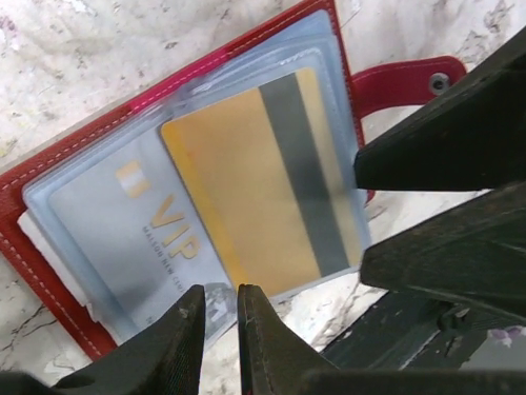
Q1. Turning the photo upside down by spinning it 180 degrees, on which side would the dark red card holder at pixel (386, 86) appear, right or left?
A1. left

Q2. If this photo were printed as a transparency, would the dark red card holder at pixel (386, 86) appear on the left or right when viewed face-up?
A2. right

